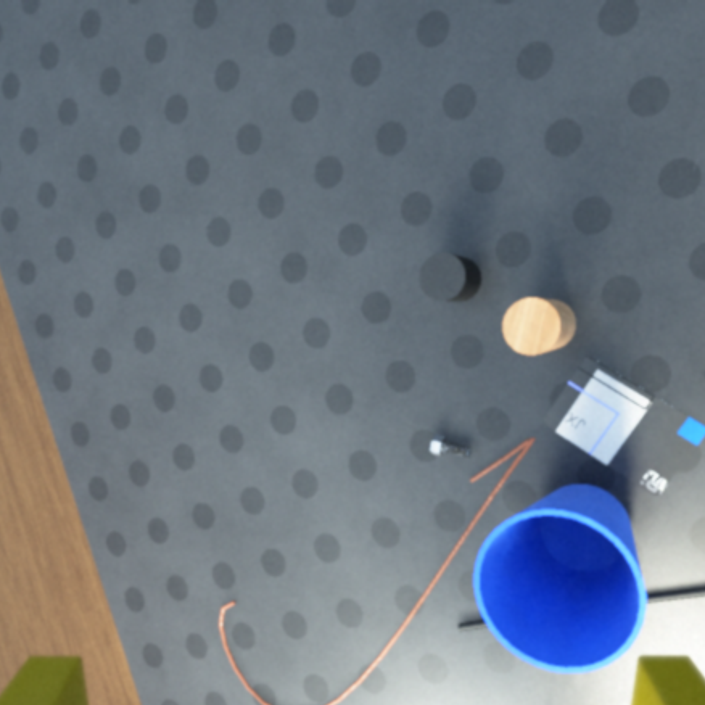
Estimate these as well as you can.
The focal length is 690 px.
> wrist view, how much up or down to line the jaws with the spot at (593, 105) in cm?
Up by 10.4cm
> Do we move right or left to line up with the bolt @ (449, 448)?
Right
> quick check: the cylinder @ (538, 325) left or right of the tool tip
Right
> In this picture, the cylinder @ (449, 277) is left of the gripper or right?
Right
> Could you estimate how far the card @ (625, 425) is from the fingertips of the gripper in cm?
38.9cm
> Is the cup @ (564, 581) left or right of the gripper, and by how much in cm?
Right by 13.1cm
> left or right of the jaws: the spot at (593, 105)
Right
